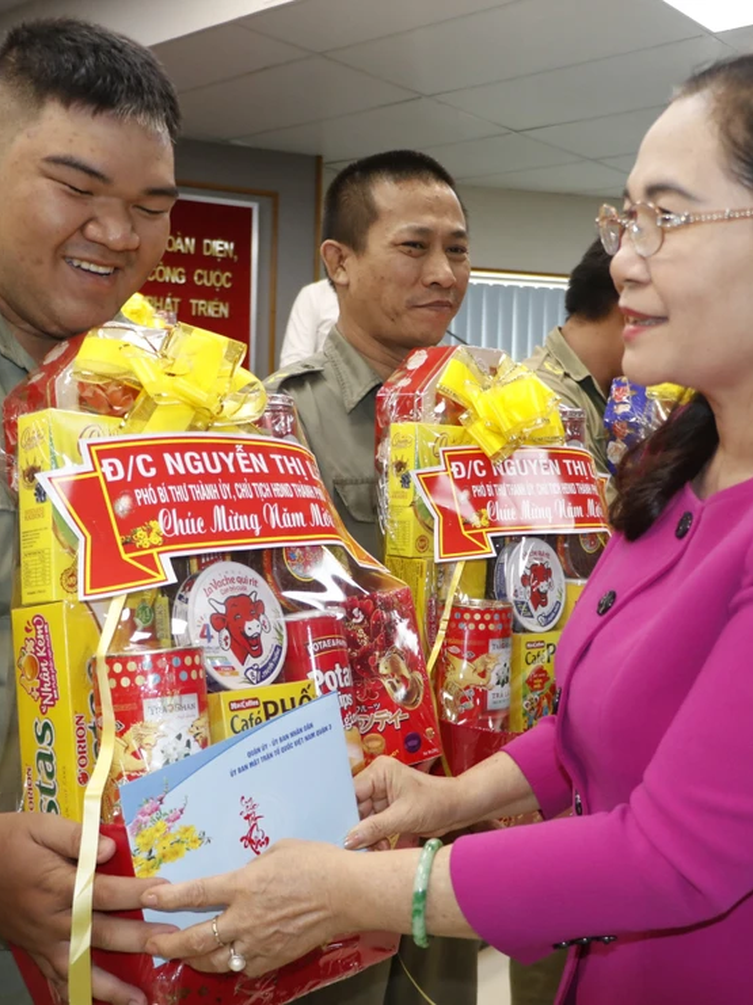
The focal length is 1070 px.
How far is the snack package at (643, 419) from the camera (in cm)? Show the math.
Opposite edges: (610, 468), (690, 389)
Physical size ~ 21.7 cm
Size in pixels = sqrt((690 - 610)**2 + (468 - 389)**2) = 112 px
Distance = focal length * physical size / size in pixels = 1070 * 21.7 / 112 = 207.3 cm
